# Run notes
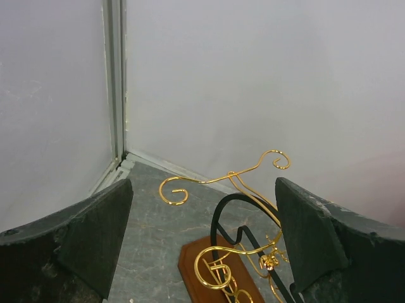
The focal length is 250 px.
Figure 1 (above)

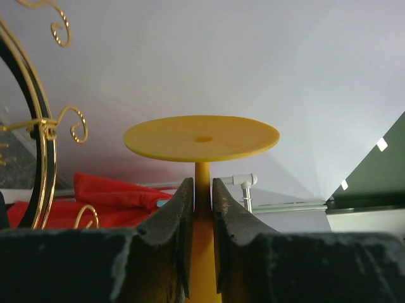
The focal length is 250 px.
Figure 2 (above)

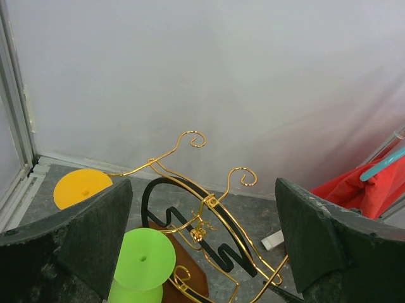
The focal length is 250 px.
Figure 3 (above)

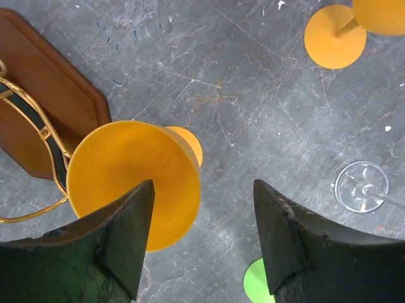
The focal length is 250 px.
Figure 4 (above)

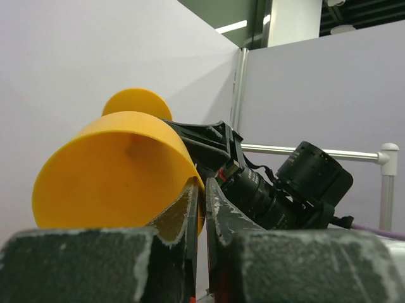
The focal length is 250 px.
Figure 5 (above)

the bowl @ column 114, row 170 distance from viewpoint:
6 in.
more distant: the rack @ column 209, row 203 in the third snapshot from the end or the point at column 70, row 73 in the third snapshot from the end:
The point at column 70, row 73 in the third snapshot from the end.
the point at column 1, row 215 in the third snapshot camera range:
22 in.
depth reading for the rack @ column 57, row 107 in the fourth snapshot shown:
12 in.
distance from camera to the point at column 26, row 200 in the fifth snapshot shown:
18 in.
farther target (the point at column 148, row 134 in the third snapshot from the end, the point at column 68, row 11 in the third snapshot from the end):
The point at column 148, row 134 in the third snapshot from the end.
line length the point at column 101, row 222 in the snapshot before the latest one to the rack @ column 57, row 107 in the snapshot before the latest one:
11 in.
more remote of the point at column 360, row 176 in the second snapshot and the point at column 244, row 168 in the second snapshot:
The point at column 360, row 176 in the second snapshot.
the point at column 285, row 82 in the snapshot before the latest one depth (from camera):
12 in.
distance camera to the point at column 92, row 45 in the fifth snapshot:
21 in.
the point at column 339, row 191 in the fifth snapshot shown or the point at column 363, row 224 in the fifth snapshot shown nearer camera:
The point at column 339, row 191 in the fifth snapshot shown.
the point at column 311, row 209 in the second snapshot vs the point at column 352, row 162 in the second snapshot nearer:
The point at column 352, row 162 in the second snapshot.
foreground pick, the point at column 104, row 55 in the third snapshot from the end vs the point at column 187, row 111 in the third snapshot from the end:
The point at column 104, row 55 in the third snapshot from the end.
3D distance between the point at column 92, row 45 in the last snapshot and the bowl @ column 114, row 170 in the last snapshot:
19 in.
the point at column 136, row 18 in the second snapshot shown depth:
15 in.
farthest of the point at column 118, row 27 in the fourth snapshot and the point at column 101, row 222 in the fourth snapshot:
The point at column 118, row 27 in the fourth snapshot.
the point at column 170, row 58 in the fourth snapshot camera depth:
12 in.
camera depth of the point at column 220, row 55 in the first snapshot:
19 in.
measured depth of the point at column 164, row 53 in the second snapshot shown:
17 in.
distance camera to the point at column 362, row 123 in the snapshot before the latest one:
12 in.
